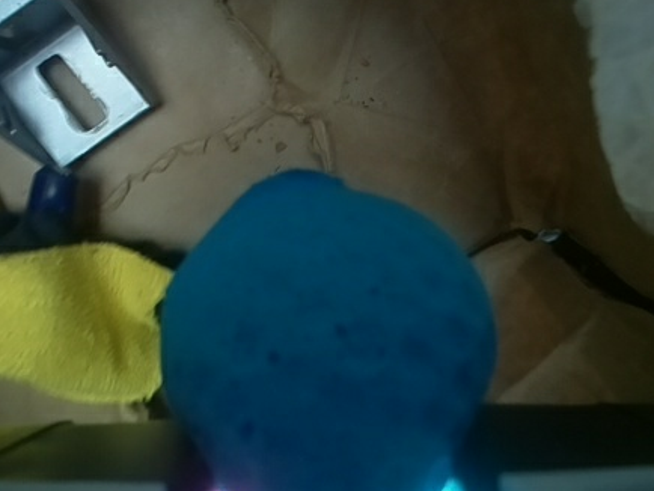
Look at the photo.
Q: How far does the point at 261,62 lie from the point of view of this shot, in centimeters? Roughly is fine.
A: 17 cm
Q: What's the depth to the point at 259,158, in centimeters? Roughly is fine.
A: 18 cm
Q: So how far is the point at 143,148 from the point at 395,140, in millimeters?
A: 88 mm
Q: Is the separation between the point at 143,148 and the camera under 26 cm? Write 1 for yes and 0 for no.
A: 1
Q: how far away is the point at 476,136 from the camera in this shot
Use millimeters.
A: 185 mm
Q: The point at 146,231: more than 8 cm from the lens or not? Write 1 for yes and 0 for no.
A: 1
